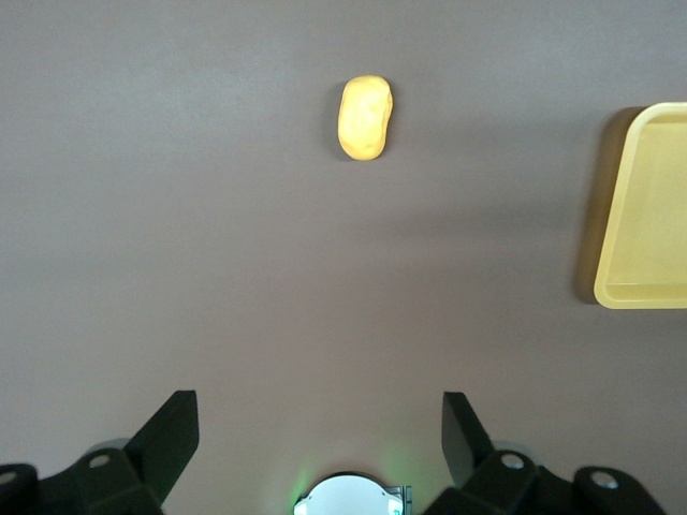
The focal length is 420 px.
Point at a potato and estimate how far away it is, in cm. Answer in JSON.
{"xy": [365, 118], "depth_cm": 44.1}
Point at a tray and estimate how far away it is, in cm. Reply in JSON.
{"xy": [643, 215], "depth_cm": 52.8}
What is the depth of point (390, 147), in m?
0.506
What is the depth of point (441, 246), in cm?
54.7
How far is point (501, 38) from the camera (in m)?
0.463
